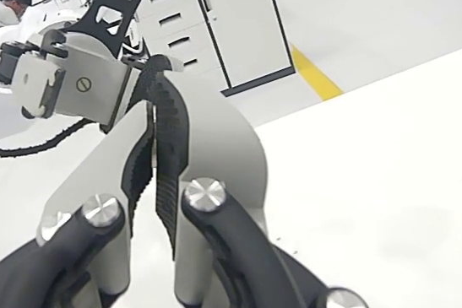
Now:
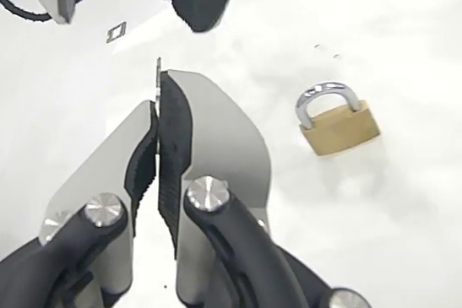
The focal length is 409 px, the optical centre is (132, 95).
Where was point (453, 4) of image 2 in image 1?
[408, 220]
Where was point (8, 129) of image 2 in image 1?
out of view
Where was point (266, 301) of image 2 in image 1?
on the gripper
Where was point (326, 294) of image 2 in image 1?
on the gripper
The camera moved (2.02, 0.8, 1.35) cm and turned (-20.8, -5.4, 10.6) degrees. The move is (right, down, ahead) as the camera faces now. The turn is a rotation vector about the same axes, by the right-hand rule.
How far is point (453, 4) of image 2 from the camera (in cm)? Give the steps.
Same point in image 1: (408, 220)
Lens distortion: too large to triangulate
Depth by eye ~ 29.5 cm
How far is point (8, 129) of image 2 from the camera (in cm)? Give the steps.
Same point in image 1: out of view, so can't triangulate
Depth by eye ~ 247.6 cm
